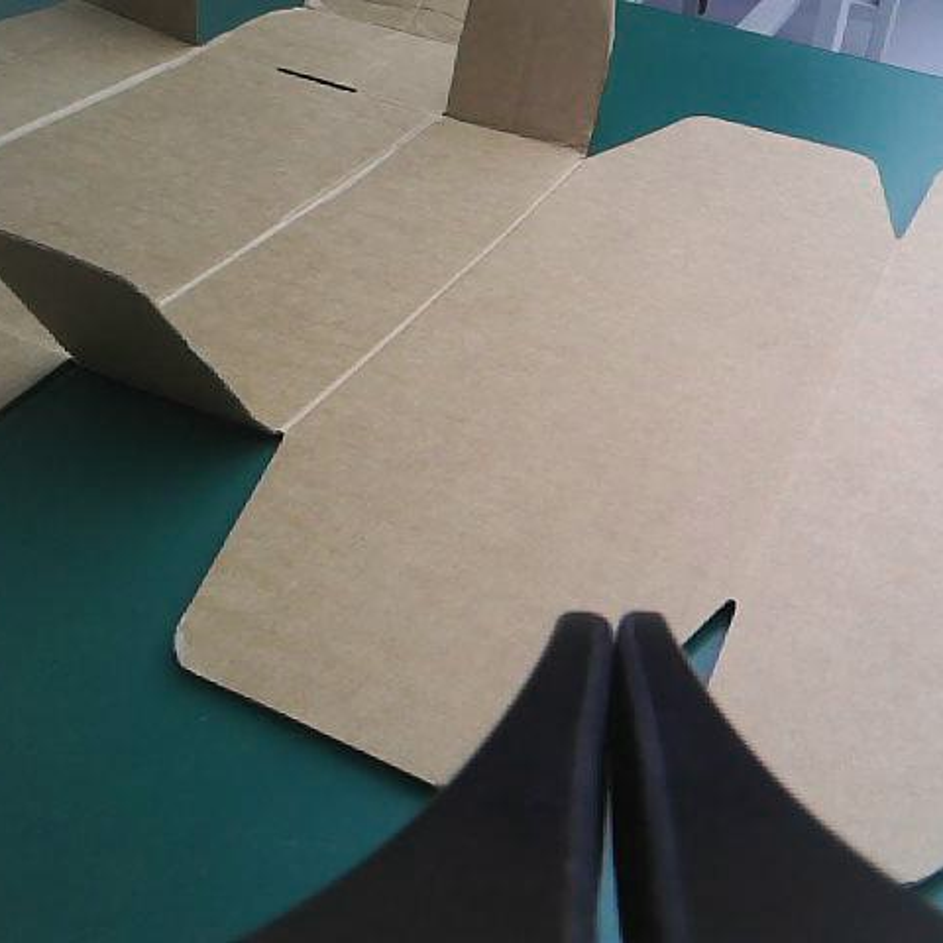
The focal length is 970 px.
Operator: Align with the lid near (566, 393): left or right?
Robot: left
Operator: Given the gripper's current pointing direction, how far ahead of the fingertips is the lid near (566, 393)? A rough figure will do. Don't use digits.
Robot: twenty-eight centimetres
